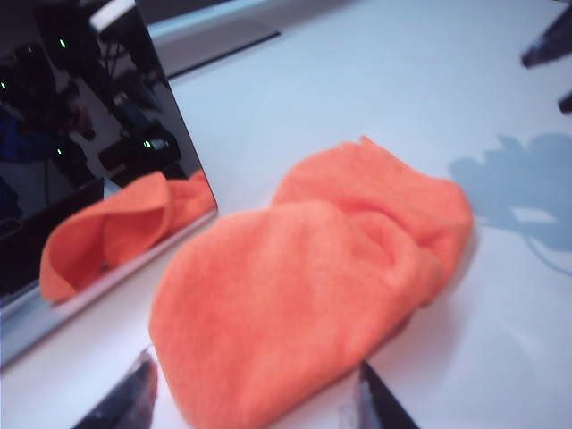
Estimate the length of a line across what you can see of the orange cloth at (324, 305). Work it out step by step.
Real span ≈ 10.9 cm
Edge pixels: (257, 210), (362, 359)
Span in the image = √((362 - 257)² + (359 - 210)²) = 182 px
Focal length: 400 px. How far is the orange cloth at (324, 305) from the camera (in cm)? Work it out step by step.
Depth = focal length · real span / span in the image = 400 · 10.9 / 182 = 24.0 cm
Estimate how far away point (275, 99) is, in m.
0.49
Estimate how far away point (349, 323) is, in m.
0.22
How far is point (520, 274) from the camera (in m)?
0.30
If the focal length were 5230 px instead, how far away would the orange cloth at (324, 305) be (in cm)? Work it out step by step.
Depth = focal length · real span / span in the image = 5230 · 10.9 / 182 = 313.2 cm
